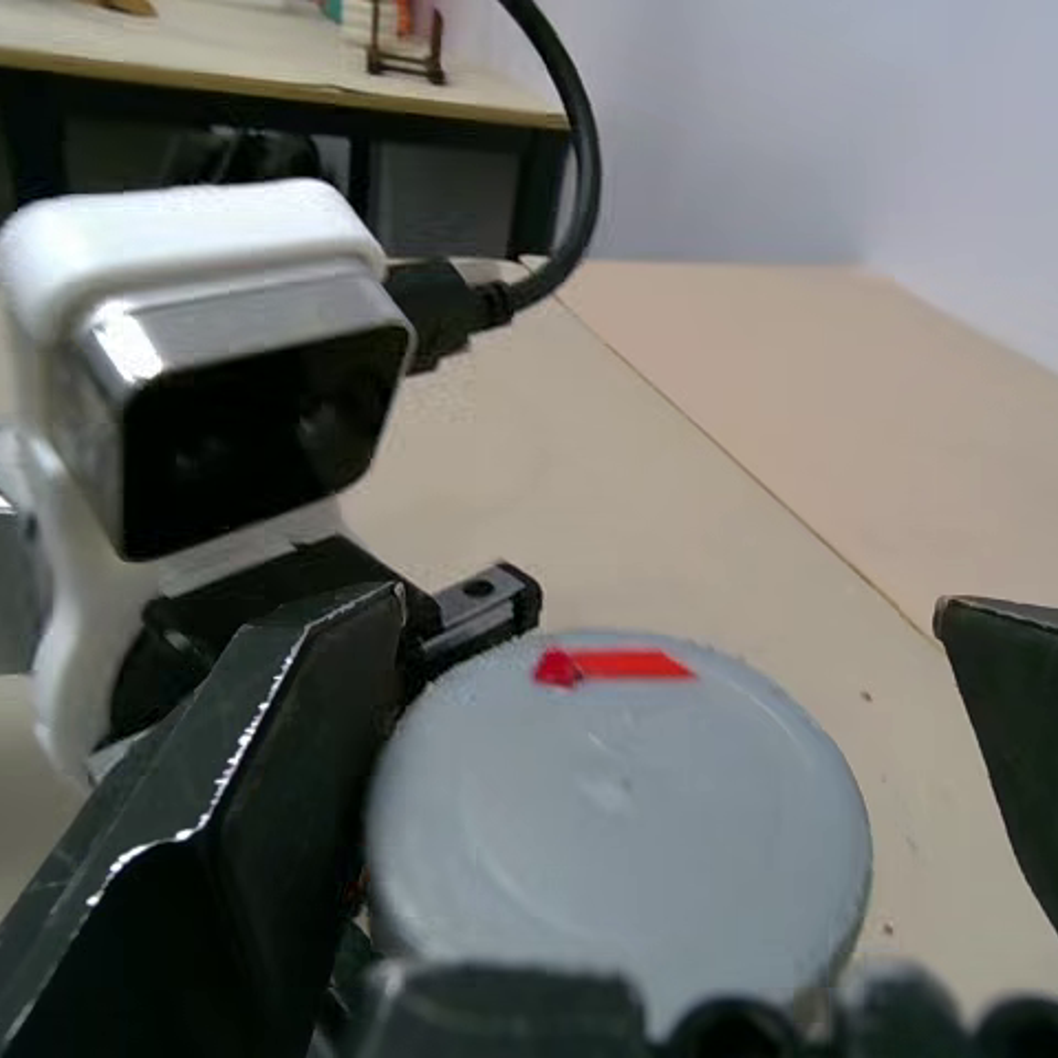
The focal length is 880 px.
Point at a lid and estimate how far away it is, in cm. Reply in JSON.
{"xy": [620, 796], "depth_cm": 7.8}
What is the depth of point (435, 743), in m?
0.082
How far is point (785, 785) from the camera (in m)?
0.081
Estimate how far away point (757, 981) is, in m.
0.067
